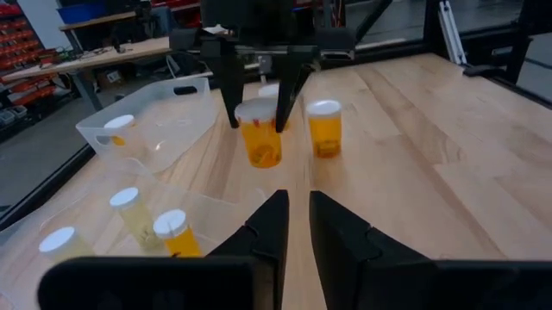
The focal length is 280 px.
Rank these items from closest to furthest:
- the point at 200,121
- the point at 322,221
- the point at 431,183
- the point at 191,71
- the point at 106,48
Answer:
1. the point at 322,221
2. the point at 431,183
3. the point at 200,121
4. the point at 106,48
5. the point at 191,71

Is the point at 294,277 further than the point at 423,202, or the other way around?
the point at 423,202

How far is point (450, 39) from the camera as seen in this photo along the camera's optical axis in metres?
0.596

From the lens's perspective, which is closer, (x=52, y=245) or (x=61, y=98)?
(x=52, y=245)

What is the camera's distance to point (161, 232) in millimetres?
215

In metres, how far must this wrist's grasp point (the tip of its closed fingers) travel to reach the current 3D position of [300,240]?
0.170

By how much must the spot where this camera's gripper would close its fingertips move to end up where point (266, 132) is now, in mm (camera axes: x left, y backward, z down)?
(21, -172, -45)

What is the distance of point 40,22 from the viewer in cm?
347.6

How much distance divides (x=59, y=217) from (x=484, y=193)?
0.507 meters

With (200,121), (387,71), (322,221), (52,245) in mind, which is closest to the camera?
(322,221)

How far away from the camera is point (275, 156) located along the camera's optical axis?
0.305 m

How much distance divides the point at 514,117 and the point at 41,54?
3.601m

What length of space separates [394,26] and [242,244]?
4.078 metres

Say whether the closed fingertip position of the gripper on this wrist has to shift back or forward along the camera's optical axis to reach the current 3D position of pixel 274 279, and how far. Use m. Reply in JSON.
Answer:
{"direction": "back", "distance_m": 0.052}

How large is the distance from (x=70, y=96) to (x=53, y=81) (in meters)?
0.285

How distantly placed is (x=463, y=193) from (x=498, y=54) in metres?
0.582

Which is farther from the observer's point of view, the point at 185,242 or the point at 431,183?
the point at 431,183

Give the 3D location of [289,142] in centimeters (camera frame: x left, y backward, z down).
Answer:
(-1.7, -42.9, -2.4)

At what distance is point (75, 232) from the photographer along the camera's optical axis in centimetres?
23.4

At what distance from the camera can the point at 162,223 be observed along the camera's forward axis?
0.223m

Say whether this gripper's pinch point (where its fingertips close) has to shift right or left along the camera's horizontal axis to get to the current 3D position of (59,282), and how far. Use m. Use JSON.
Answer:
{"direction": "left", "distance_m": 0.038}

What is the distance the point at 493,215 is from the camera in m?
0.255

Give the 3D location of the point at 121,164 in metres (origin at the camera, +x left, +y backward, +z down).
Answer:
(0.248, -0.438, 0.011)

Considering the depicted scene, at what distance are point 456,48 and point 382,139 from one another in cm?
36.8

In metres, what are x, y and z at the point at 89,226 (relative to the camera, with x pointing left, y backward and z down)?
(0.230, -0.337, 0.083)

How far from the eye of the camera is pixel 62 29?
3.406 meters

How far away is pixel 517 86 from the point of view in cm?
45.4
